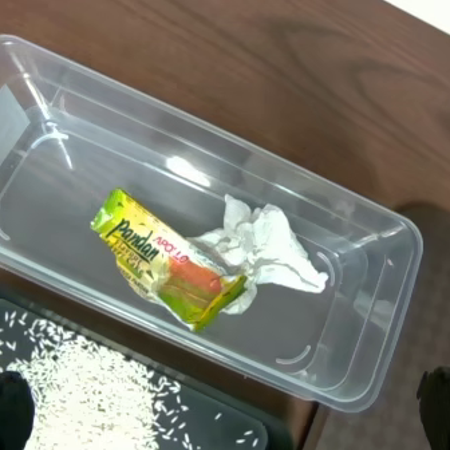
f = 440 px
[request] Tell me the x, y and z of the snack wrapper as seen from the camera, in centimeters, with x forward, y left, z up.
[reply] 33.6, 3.8, -2.7
[request] In the camera's frame, with x forward, y left, z up, what is the (x, y, z) position of the tissue in centimeters?
[reply] 33.9, -2.4, -0.4
